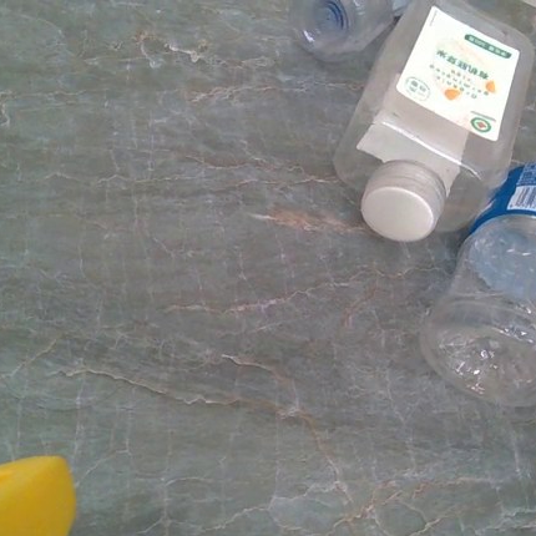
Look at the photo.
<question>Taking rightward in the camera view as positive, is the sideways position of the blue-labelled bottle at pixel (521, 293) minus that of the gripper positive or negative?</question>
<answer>positive</answer>
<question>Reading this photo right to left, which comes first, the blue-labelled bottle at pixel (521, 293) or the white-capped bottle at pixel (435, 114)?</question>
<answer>the blue-labelled bottle</answer>
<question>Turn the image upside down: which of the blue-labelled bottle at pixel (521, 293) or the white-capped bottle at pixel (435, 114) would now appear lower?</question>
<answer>the white-capped bottle</answer>
